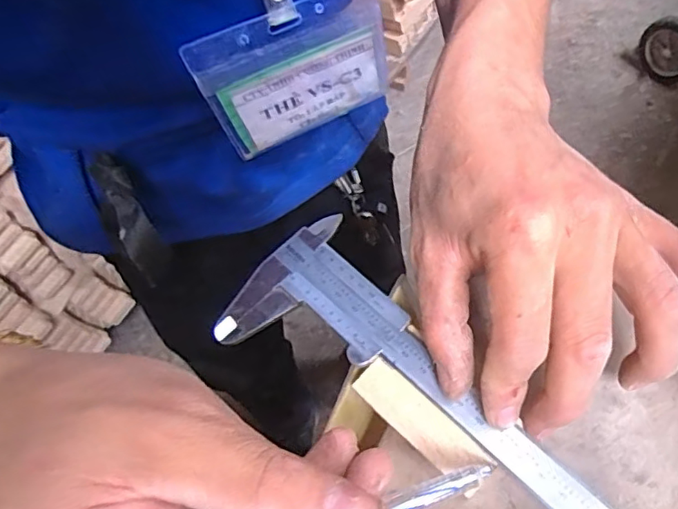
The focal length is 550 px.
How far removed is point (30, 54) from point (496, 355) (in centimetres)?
27.2

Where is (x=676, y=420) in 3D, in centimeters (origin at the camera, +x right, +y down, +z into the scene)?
(13.5, 6.6, 19.3)

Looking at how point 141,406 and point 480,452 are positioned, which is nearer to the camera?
point 141,406

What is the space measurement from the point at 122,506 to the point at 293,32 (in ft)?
0.77

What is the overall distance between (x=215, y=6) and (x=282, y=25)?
0.03m

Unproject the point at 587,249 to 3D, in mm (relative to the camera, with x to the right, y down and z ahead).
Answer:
(82, -2, 168)

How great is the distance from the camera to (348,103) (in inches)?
13.72

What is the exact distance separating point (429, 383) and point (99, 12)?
0.754 feet

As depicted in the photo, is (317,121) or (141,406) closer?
(141,406)

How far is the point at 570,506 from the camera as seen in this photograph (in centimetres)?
18.1

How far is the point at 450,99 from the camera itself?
0.21 meters

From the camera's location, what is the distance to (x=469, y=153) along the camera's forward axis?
187 mm

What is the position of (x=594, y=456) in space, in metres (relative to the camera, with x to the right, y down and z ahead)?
(0.100, 0.080, 0.196)

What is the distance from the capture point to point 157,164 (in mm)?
452

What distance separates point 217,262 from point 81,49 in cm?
27.6

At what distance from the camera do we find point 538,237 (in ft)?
0.53

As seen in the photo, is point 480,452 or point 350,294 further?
point 350,294

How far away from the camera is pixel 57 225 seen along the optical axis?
494mm

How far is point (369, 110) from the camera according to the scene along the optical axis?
475 mm

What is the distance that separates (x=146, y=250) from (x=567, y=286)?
313 mm

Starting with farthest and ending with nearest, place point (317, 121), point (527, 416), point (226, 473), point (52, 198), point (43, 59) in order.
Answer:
point (52, 198)
point (317, 121)
point (43, 59)
point (527, 416)
point (226, 473)

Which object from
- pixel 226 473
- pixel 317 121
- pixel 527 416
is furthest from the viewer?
pixel 317 121

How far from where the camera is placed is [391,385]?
21.9 centimetres
